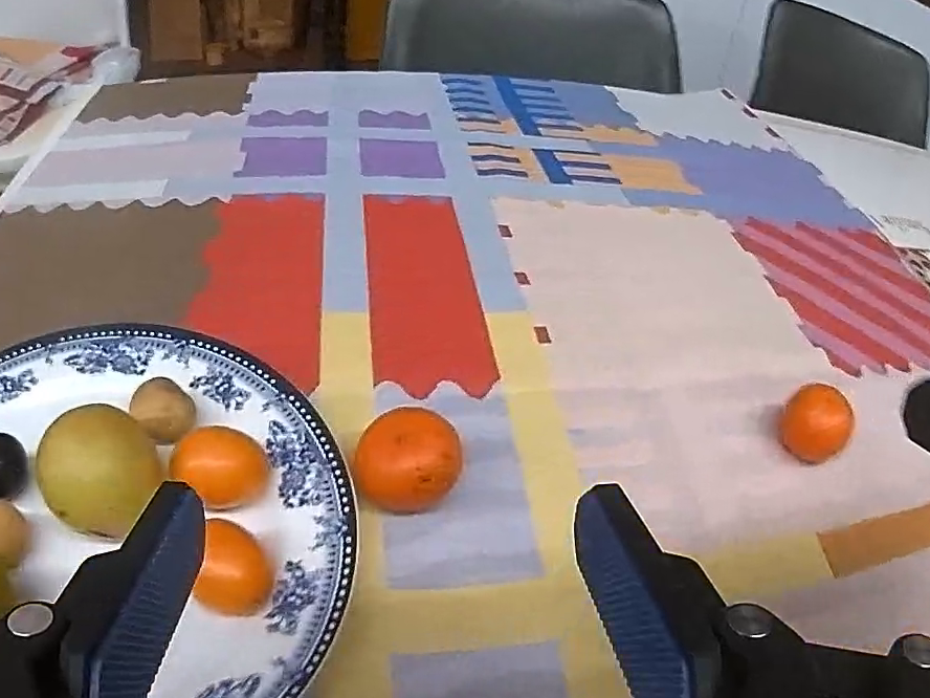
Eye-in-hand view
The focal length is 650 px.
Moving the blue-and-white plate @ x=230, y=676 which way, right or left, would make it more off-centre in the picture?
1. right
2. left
2. left
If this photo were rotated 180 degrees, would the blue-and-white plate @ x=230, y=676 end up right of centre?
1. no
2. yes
2. yes
